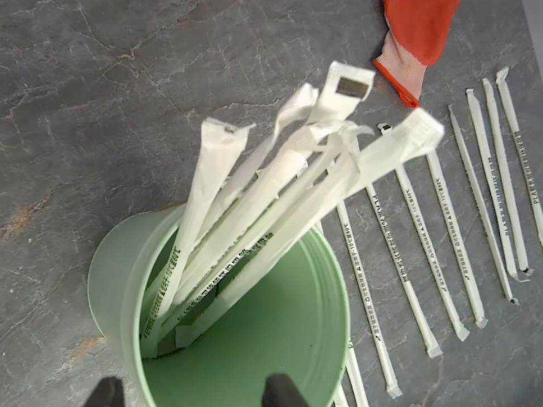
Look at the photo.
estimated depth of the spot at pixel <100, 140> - 27.7 centimetres
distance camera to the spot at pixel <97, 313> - 25.4 centimetres
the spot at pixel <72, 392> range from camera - 25.5 centimetres
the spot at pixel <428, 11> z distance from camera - 47.8 centimetres
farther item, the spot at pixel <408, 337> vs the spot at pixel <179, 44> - the spot at pixel <408, 337>
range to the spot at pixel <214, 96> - 33.6 centimetres
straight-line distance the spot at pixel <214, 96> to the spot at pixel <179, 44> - 5.3 centimetres
